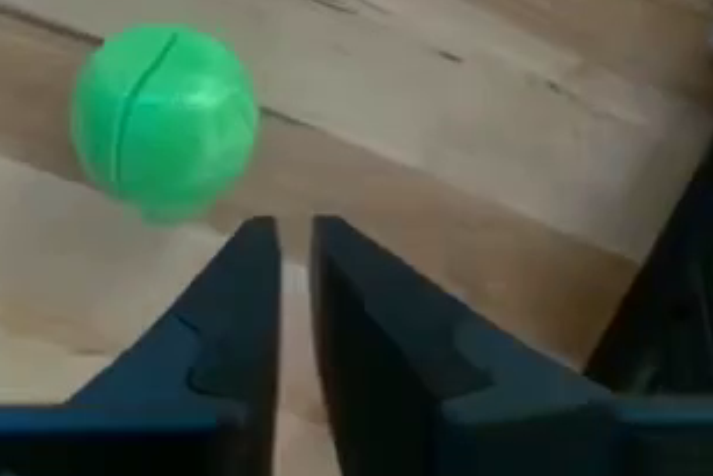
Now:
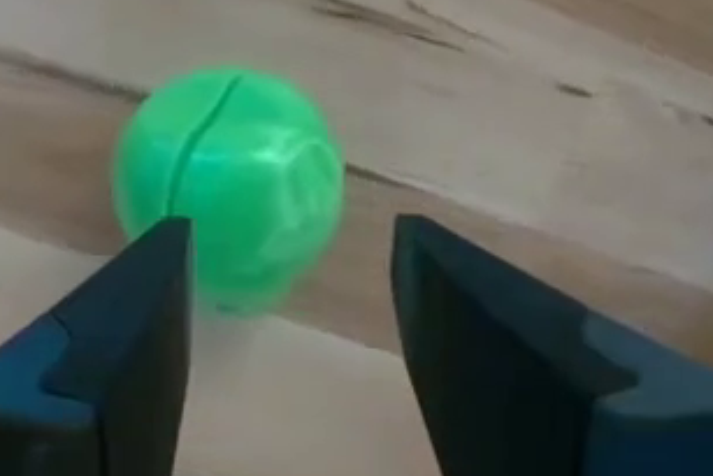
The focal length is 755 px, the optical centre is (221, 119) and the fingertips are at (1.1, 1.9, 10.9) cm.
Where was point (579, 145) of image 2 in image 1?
[448, 101]
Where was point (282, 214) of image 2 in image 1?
[206, 148]
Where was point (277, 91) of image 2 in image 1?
[207, 45]
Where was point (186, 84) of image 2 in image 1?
[135, 36]
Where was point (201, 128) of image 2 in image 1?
[146, 75]
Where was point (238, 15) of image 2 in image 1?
out of view
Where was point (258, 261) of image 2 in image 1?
[184, 184]
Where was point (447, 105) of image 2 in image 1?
[344, 61]
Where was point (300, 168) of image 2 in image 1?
[223, 111]
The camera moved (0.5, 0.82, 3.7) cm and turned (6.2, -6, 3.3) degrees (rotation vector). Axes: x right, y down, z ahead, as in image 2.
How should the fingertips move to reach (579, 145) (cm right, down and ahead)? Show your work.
Same point in image 1: (448, 101)
Lens distortion: small
With the camera's turn undone = (448, 101) rotated by (-6.2, 6, -3.3) degrees = (539, 168)
Shift in x = 539 - 579 = -40 px
Pixels from centre = 539 - 221 = 318 px
Depth = (focal length · move right - pixels from centre · move ahead) / shift = (755 · 0.5 - 318 · 3.7) / (-40) = (377.5 - 1176.6) / (-40) = -799.1 / (-40) = 20.0 cm
Right of the camera = (x - centre x) · depth / focal length = (579 - 221) · 20.0 / 755 = 9.5 cm
Down from the camera = (y - centre y) · depth / focal length = (145 - 119) · 20.0 / 755 = 0.7 cm
Offset = (right, down, depth) - fingertips = (9.5, 0.7, 20.0) - (1.1, 1.9, 10.9) = (8.4, -1.2, 9.1) cm
Would the fingertips close on that exact spot? no
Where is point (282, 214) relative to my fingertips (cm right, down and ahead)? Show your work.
Same point in image 1: (206, 148)
Lens distortion: small
With the camera's turn undone = (206, 148) rotated by (-6.2, 6, -3.3) degrees = (290, 229)
Shift in y = 229 - 214 = 15 px
Pixels from centre = 229 - 119 = 110 px
Depth = (focal length · move down - pixels from centre · move ahead) / shift = (755 · 0.82 - 110 · 3.7) / 15 = (619.1 - 407) / 15 = 212.1 / 15 = 14.1 cm
Right of the camera = (x - centre x) · depth / focal length = (282 - 221) · 14.1 / 755 = 1.1 cm
Down from the camera = (y - centre y) · depth / focal length = (214 - 119) · 14.1 / 755 = 1.8 cm
Offset = (right, down, depth) - fingertips = (1.1, 1.8, 14.1) - (1.1, 1.9, 10.9) = (0.0, -0.1, 3.2) cm
Would the fingertips close on that exact spot? no
